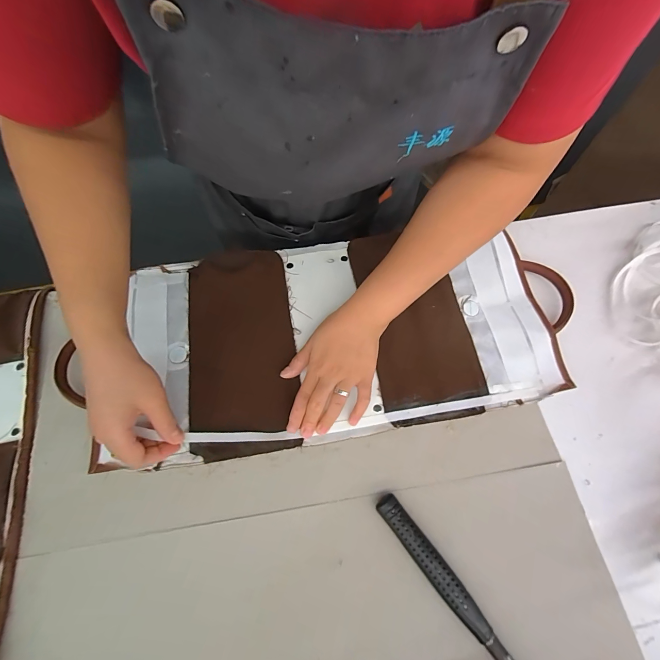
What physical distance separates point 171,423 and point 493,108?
0.36 m

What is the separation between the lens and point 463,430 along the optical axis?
0.34 m

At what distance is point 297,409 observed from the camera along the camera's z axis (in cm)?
32.7

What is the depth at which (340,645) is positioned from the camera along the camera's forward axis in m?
0.27

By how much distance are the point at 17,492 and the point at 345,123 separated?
0.44m

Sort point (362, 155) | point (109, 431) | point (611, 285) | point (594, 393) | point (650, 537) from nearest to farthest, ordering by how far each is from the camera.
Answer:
1. point (362, 155)
2. point (109, 431)
3. point (650, 537)
4. point (594, 393)
5. point (611, 285)

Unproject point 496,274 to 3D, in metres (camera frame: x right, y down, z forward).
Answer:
(0.216, -0.072, 0.411)

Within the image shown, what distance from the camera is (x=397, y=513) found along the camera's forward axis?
299 millimetres

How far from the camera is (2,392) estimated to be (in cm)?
34.9

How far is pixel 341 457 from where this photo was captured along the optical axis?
13.10 inches

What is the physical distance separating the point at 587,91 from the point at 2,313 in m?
0.60

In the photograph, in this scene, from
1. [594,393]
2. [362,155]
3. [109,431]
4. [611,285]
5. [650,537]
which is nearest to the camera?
[362,155]

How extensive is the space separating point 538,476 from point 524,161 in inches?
11.93

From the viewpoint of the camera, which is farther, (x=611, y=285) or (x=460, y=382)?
(x=611, y=285)

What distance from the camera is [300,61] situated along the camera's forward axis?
15.6 centimetres

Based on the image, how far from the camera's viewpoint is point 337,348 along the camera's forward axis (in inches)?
12.65

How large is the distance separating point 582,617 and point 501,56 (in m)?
0.44

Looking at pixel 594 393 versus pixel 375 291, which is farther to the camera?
pixel 594 393

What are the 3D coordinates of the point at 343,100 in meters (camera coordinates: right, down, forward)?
(0.007, -0.130, 0.179)

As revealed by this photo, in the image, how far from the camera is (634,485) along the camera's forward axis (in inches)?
13.10

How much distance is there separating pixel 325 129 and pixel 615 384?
0.43 meters

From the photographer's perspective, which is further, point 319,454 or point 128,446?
point 319,454

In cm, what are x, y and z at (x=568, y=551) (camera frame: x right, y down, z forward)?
(22.5, 20.8, 29.8)
